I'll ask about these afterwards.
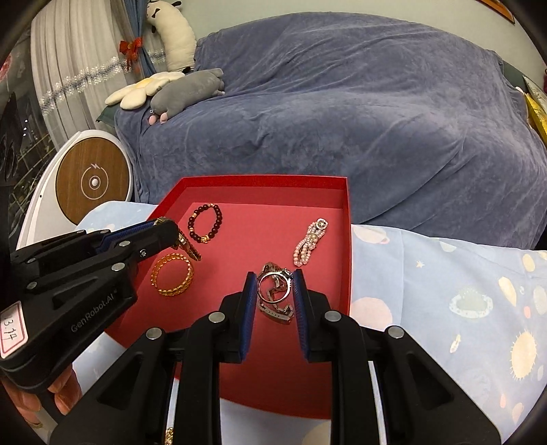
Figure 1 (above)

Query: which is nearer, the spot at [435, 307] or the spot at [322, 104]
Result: spot at [435, 307]
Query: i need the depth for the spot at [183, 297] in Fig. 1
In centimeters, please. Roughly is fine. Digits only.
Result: 21
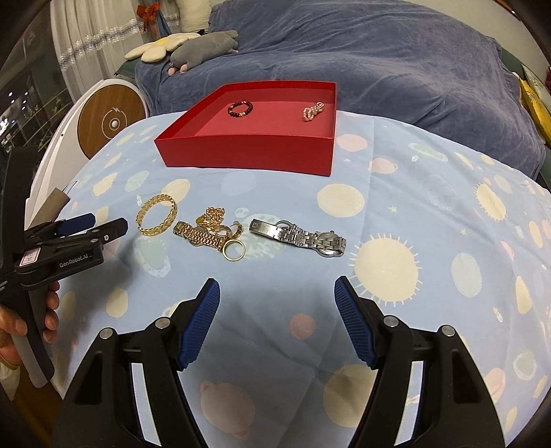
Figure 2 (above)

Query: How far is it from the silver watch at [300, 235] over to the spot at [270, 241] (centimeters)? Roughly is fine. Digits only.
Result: 3
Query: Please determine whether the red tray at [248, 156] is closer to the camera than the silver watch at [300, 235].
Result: No.
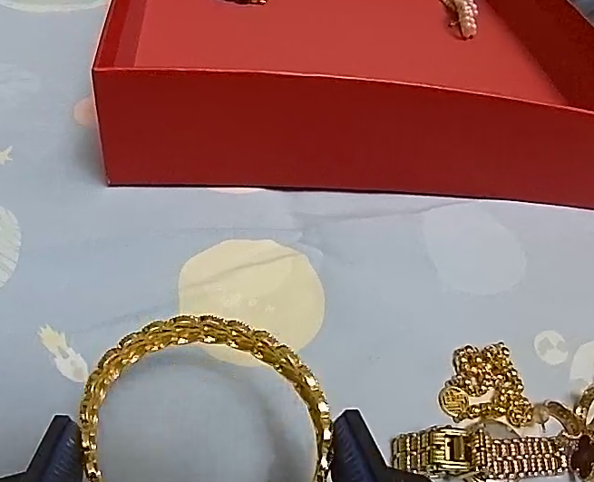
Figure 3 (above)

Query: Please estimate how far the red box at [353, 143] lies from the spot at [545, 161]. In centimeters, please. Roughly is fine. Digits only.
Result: 8
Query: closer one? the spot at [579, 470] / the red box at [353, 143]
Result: spot at [579, 470]
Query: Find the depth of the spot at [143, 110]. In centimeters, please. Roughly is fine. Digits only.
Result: 17
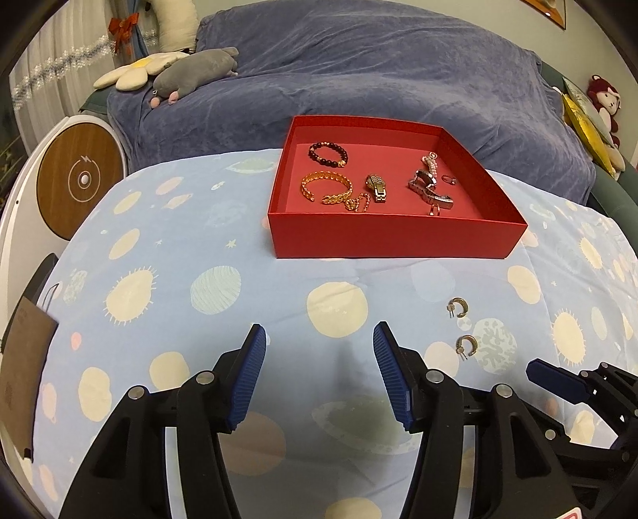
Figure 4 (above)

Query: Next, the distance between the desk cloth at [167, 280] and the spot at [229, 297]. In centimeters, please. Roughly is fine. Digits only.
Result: 7
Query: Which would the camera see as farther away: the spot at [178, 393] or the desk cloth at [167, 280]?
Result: desk cloth at [167, 280]
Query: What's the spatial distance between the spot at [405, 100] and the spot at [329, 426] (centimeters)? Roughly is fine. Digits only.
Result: 84
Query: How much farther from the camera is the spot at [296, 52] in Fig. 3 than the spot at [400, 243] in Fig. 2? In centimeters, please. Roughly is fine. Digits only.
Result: 10
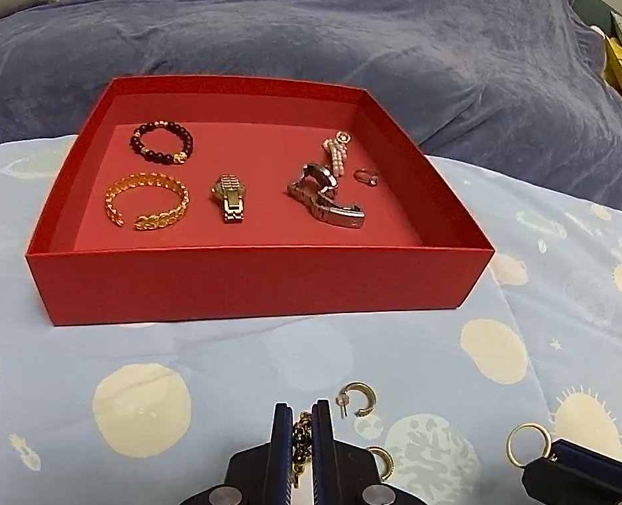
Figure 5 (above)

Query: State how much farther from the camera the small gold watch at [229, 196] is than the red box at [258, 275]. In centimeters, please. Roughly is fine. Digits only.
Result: 8
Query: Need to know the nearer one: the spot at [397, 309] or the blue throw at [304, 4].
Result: spot at [397, 309]
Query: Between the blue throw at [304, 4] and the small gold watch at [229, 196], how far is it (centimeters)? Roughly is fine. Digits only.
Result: 89
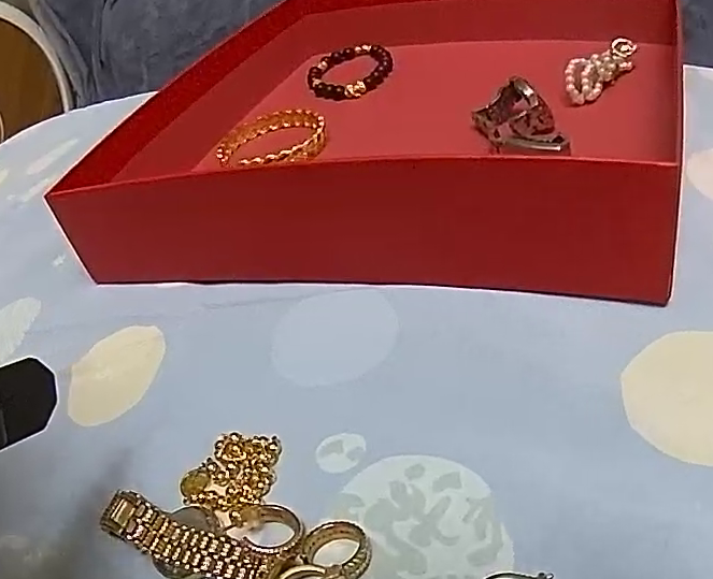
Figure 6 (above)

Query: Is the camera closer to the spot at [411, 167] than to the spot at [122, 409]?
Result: Yes.
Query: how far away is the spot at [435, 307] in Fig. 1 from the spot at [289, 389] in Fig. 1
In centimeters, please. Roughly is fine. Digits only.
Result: 15
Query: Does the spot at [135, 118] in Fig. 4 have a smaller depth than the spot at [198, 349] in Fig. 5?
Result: No.
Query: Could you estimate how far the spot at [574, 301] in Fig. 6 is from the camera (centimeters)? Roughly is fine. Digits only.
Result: 20
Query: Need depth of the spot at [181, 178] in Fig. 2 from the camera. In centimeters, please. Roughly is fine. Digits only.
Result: 26
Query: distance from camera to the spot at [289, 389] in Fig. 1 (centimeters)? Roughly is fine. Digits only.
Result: 13
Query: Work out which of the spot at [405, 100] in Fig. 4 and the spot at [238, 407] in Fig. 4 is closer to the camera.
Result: spot at [238, 407] in Fig. 4
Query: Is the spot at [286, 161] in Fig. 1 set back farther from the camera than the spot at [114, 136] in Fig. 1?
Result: No.
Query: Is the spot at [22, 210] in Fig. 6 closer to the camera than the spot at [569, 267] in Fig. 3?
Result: No.
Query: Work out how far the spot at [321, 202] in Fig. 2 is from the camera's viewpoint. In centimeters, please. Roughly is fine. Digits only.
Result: 21
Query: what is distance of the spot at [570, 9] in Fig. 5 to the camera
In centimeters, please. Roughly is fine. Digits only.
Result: 117
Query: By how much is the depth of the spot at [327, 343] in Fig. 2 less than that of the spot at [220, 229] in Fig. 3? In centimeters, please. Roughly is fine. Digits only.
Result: 6
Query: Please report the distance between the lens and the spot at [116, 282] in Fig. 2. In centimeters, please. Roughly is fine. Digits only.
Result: 17
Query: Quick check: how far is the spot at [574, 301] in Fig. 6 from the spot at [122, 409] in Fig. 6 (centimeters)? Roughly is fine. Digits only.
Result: 16
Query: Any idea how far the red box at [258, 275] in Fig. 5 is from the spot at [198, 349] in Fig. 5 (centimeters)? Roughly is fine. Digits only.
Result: 5
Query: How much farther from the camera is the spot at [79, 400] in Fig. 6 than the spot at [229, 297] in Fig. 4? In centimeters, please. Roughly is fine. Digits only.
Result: 4
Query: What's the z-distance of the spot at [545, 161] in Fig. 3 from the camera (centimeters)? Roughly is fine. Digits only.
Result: 21
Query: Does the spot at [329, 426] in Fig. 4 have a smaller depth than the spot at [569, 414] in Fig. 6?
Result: Yes.
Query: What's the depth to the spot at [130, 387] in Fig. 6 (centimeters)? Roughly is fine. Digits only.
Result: 23
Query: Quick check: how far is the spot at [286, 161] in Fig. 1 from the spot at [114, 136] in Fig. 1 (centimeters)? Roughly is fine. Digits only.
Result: 92
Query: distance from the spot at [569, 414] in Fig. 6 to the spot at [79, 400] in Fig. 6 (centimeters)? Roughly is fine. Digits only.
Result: 17
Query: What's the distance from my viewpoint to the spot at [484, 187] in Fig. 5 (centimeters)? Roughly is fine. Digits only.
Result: 37
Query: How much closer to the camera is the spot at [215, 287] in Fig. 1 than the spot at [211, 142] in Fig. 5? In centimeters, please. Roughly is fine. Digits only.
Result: 13
